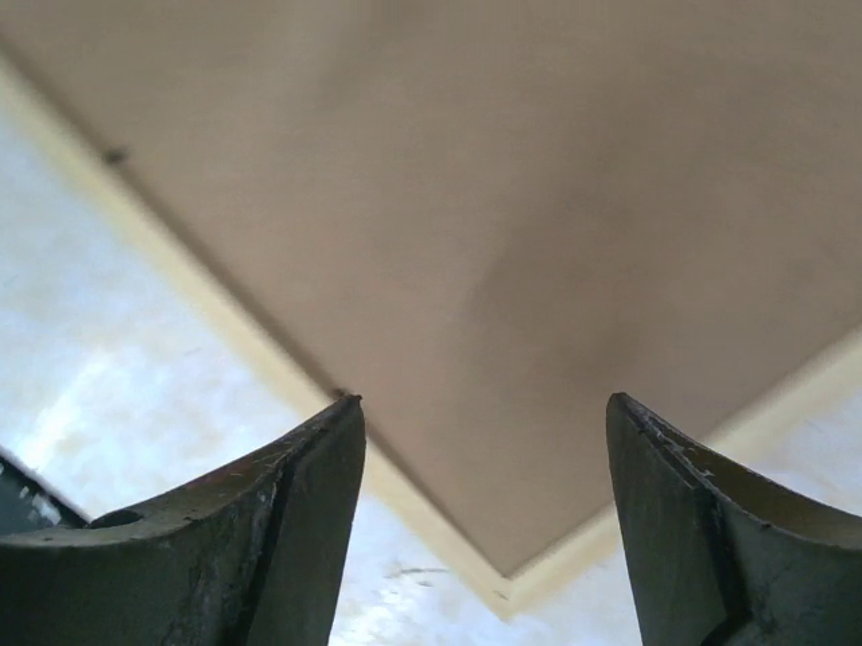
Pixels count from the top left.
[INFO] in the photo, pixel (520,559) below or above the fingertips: Below
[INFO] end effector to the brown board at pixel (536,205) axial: 8.5 centimeters
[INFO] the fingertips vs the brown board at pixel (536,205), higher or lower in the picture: Lower
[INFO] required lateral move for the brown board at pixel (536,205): Right
